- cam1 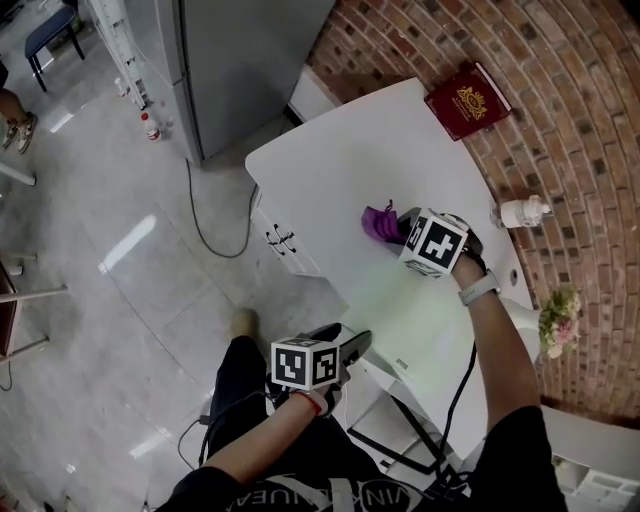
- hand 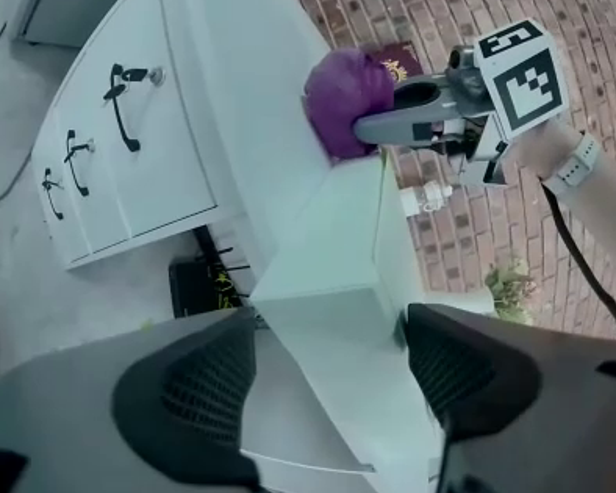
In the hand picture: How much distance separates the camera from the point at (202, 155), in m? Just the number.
0.204

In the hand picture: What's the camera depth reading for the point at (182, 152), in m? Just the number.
0.210

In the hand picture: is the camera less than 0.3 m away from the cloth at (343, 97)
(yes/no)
yes

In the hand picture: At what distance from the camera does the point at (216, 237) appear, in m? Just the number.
0.861

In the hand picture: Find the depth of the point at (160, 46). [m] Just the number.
0.172

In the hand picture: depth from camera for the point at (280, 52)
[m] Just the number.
0.198

